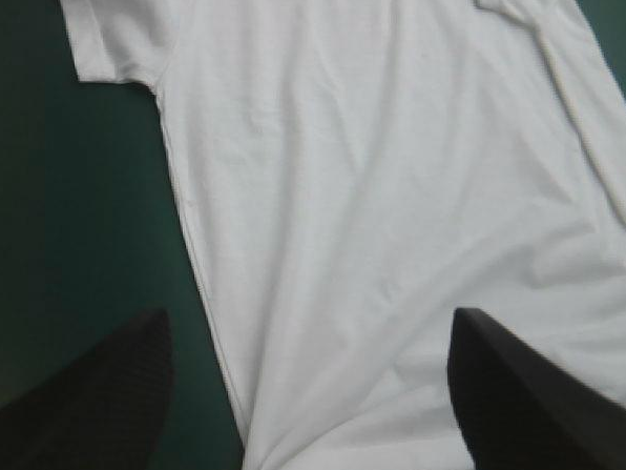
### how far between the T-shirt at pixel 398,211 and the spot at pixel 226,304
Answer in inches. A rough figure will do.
That's roughly 6in.

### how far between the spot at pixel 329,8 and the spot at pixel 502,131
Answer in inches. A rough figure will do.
That's roughly 7in.

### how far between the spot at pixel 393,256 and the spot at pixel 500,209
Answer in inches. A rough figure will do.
That's roughly 4in.

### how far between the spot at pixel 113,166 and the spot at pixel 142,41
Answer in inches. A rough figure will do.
That's roughly 4in.

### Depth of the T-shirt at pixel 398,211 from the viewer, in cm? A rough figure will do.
41cm.

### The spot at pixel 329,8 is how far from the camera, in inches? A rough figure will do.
Depth: 18in.

